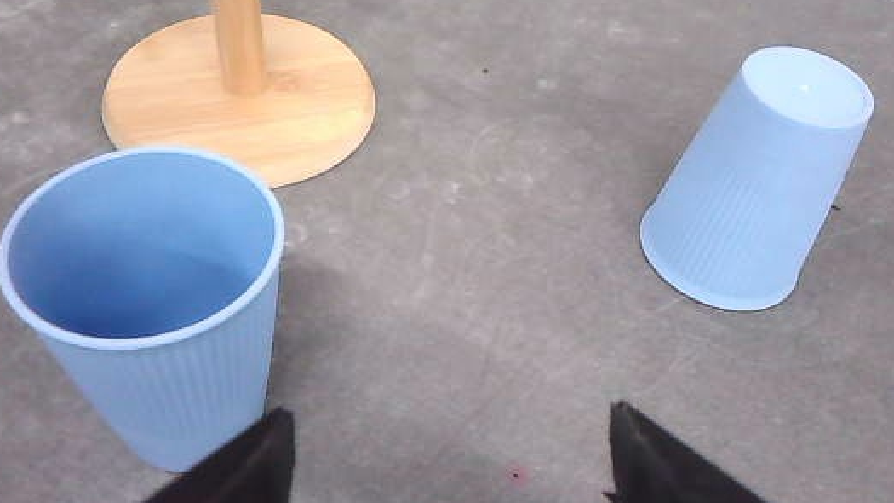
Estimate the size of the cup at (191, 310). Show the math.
Real size ≈ 10.9 cm
Endpoints: (73, 168), (265, 399)
Size in the image = √((265 - 73)² + (399 - 168)²) = 300 px
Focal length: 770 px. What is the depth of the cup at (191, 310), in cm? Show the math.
Distance from the camera = focal length · real size / size in the image = 770 · 10.9 / 300 = 28.0 cm
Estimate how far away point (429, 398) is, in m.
0.335
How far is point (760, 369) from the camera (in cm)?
36.3
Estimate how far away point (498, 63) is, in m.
0.502
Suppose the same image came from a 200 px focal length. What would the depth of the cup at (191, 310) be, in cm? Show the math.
Distance from the camera = focal length · real size / size in the image = 200 · 10.9 / 300 = 7.3 cm
